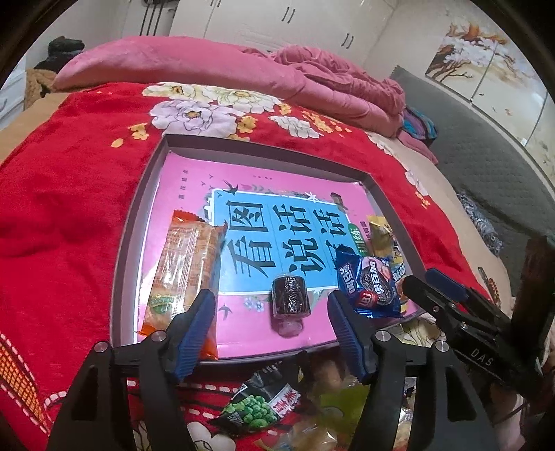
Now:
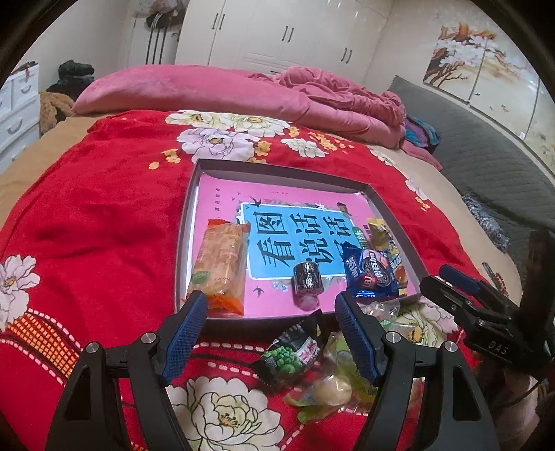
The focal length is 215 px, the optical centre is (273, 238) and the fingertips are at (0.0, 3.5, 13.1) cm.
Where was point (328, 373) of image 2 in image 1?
[309, 423]
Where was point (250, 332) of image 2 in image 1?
[212, 370]
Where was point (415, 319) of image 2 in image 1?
[413, 339]
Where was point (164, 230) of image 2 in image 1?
[113, 224]
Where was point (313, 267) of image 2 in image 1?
[298, 284]
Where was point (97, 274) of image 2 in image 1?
[39, 280]
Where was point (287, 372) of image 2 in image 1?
[258, 427]
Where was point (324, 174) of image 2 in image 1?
[317, 158]
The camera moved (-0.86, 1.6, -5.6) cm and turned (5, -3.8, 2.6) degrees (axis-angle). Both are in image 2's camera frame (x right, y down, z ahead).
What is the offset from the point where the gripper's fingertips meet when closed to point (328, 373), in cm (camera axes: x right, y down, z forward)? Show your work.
In image 1: (309, 423)
Lens distortion: too large to triangulate
Depth by eye ≈ 13.9 cm
Right of the camera ≈ 4.2 cm
Down from the camera ≈ 10.5 cm
Offset = (right, down, depth) - fingertips = (4.2, 10.5, 13.9) - (0.0, 3.5, 13.1) = (4.2, 7.0, 0.8) cm
Between the fingers? no
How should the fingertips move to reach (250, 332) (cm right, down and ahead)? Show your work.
In image 1: (212, 370)
Lens distortion: too large to triangulate
Depth by eye ≈ 16.1 cm
Right of the camera ≈ -1.8 cm
Down from the camera ≈ 7.7 cm
Offset = (right, down, depth) - fingertips = (-1.8, 7.7, 16.1) - (0.0, 3.5, 13.1) = (-1.8, 4.2, 3.0) cm
Between the fingers? no
